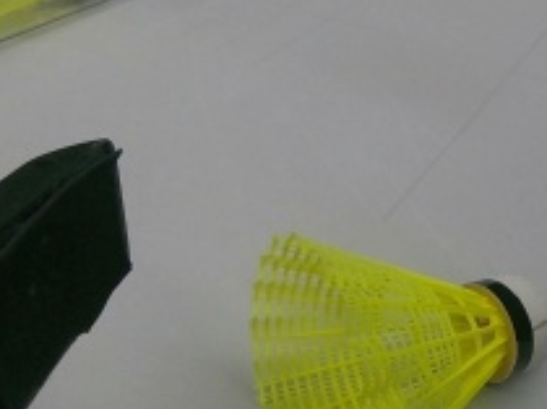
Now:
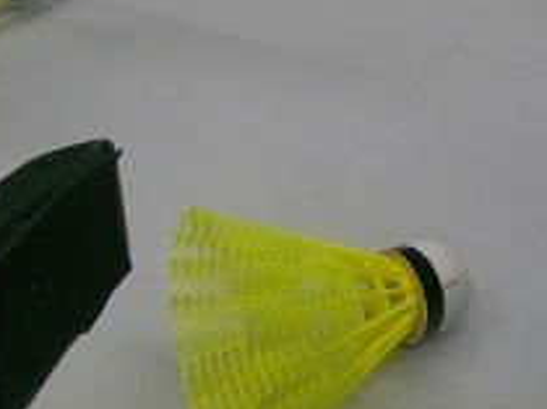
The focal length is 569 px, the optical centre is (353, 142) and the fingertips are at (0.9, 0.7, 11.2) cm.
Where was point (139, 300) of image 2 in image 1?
[212, 317]
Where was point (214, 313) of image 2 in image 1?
[294, 337]
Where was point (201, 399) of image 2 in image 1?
out of view
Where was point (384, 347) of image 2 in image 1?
[475, 388]
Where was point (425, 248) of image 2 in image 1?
[514, 285]
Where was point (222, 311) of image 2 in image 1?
[302, 335]
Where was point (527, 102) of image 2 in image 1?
out of view
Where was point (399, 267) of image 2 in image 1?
[489, 303]
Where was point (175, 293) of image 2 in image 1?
[256, 314]
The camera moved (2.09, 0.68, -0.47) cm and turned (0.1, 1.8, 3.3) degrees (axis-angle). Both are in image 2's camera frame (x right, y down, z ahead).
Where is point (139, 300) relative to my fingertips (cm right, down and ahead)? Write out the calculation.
Match in image 1: (212, 317)
Lens distortion: small
Without the rotation = (212, 317) rotated by (-0.1, -1.8, -3.3) degrees = (203, 328)
Shift in x = 203 - 139 = 64 px
Pixels from centre = 203 - 353 = -150 px
Depth = (focal length * move right - pixels from centre * move ahead) / shift = (569 * 2.09 - (-150) * (-0.47)) / 64 = (1189.21 - 70.5) / 64 = 1118.71 / 64 = 17.5 cm
Right of the camera = (x - centre x) * depth / focal length = (139 - 353) * 17.5 / 569 = -6.6 cm
Down from the camera = (y - centre y) * depth / focal length = (300 - 142) * 17.5 / 569 = 4.9 cm
From the fingertips = (right, down, depth) - fingertips = (-6.6, 4.9, 17.5) - (0.9, 0.7, 11.2) = (-7.5, 4.2, 6.3) cm
Between the fingers? no
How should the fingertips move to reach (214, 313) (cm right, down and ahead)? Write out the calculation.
Match in image 1: (294, 337)
Lens distortion: small
Without the rotation = (294, 337) rotated by (-0.1, -1.8, -3.3) degrees = (287, 342)
Shift in x = 287 - 214 = 73 px
Pixels from centre = 287 - 353 = -66 px
Depth = (focal length * move right - pixels from centre * move ahead) / shift = (569 * 2.09 - (-66) * (-0.47)) / 73 = (1189.21 - 31.02) / 73 = 1158.19 / 73 = 15.9 cm
Right of the camera = (x - centre x) * depth / focal length = (214 - 353) * 15.9 / 569 = -3.9 cm
Down from the camera = (y - centre y) * depth / focal length = (313 - 142) * 15.9 / 569 = 4.8 cm
From the fingertips = (right, down, depth) - fingertips = (-3.9, 4.8, 15.9) - (0.9, 0.7, 11.2) = (-4.8, 4.1, 4.7) cm
Between the fingers? no
